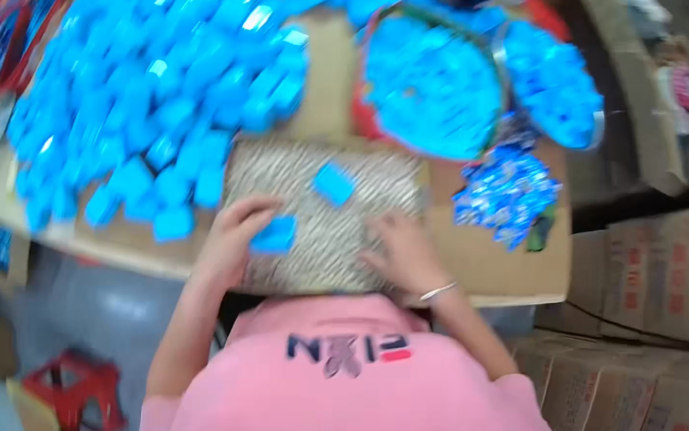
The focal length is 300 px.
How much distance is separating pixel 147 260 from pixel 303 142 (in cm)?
32.0

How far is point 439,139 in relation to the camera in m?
0.479

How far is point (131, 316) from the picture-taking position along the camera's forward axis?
0.980 m

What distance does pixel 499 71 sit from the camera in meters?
0.483

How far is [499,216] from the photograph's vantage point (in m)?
0.521

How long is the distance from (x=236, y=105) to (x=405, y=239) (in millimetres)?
328

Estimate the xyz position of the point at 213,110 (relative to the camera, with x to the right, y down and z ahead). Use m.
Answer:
(-0.205, -0.163, 0.415)

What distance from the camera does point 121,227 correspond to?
389 millimetres

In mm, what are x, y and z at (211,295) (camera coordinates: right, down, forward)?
(-155, 94, 317)

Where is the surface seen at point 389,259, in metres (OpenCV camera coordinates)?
(0.060, 0.058, 0.395)

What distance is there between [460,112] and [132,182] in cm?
55.9

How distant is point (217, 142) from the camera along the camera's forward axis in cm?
41.0

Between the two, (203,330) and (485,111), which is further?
(485,111)

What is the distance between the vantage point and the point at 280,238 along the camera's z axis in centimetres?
34.0

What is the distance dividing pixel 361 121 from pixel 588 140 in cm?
54.6

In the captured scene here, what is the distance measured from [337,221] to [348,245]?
40 millimetres

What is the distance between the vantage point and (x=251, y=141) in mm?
437

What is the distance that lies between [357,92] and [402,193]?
0.183 meters

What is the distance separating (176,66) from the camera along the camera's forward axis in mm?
357
